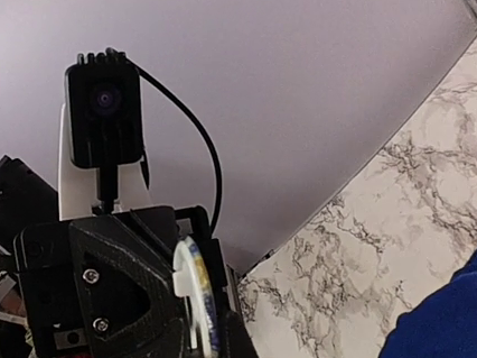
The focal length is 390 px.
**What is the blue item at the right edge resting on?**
The marble-patterned surface

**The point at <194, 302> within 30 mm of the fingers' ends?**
Yes.

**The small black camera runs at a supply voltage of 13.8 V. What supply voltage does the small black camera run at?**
13.8 V

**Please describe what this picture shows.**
A close view of black robotic hardware with a small camera and a cable on the left, beside a plain pale surface and a white marble-patterned surface with something blue at the lower right.

